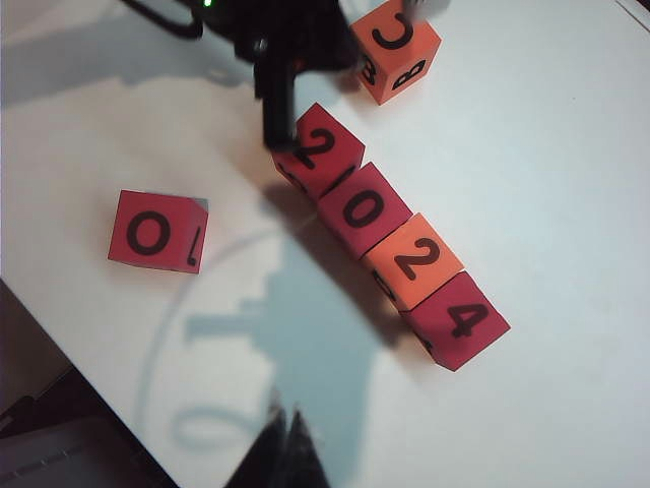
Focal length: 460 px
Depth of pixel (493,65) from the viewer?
Seen from the camera, pixel (493,65) lies at a depth of 15.9 inches.
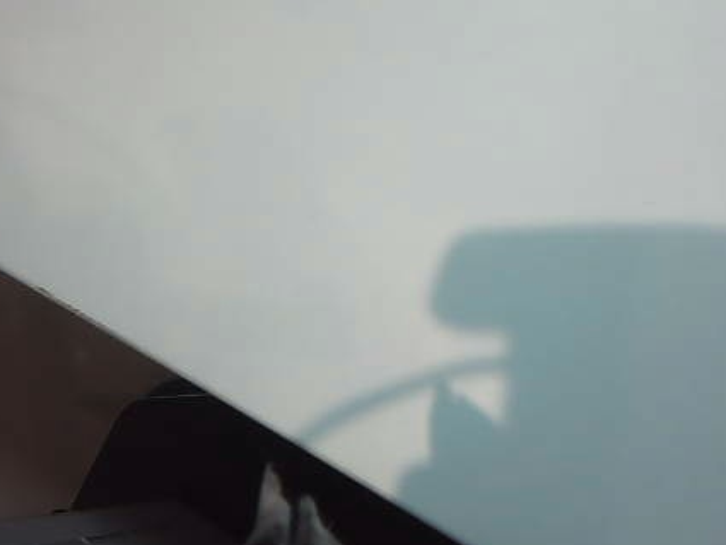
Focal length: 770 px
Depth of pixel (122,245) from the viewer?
Seen from the camera, pixel (122,245) lies at a depth of 9.4 inches.
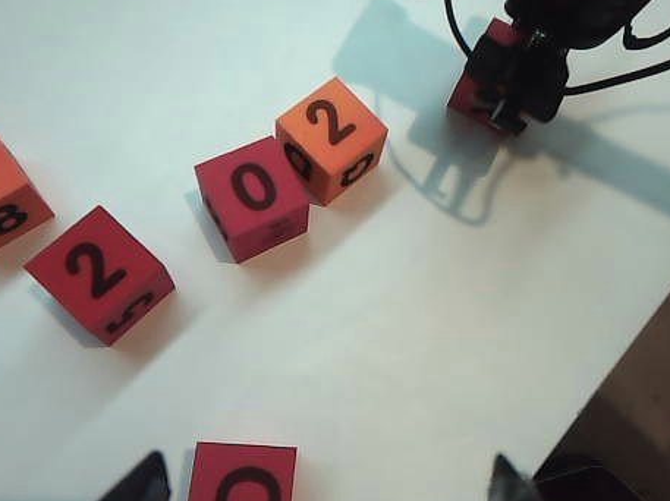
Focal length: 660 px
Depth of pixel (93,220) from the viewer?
Seen from the camera, pixel (93,220) lies at a depth of 15.0 inches.
